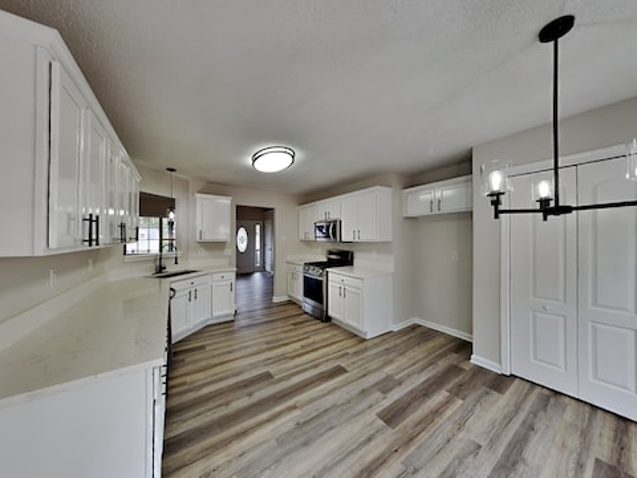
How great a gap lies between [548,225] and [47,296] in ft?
13.3

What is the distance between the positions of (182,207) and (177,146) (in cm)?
170

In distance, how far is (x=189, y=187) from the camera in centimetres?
440

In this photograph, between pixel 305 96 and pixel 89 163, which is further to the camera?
pixel 305 96

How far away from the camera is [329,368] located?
8.94 ft

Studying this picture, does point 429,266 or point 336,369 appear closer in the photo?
point 336,369

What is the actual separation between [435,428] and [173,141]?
357cm

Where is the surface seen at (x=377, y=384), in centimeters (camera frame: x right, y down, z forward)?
(59, 142, 242)

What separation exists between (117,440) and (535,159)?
3.57 m

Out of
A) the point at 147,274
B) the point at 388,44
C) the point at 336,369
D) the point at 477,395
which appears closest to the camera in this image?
the point at 388,44

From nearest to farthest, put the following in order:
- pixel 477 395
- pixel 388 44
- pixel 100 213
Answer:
pixel 388 44, pixel 100 213, pixel 477 395

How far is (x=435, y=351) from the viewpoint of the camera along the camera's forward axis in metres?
3.07

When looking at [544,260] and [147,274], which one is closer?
[544,260]

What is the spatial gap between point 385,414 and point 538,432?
44.0 inches

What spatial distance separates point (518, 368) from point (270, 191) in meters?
4.77

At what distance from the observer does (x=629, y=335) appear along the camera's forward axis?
1.85 m

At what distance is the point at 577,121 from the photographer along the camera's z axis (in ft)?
6.71

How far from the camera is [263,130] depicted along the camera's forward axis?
7.88ft

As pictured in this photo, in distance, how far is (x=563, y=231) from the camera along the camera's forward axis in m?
2.14

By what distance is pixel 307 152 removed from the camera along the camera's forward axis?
9.67 ft

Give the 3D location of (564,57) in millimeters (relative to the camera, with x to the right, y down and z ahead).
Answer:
(1488, -1089, 1438)

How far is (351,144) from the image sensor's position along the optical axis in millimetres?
2743

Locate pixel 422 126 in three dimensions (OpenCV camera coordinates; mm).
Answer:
(1001, -1062, 2325)
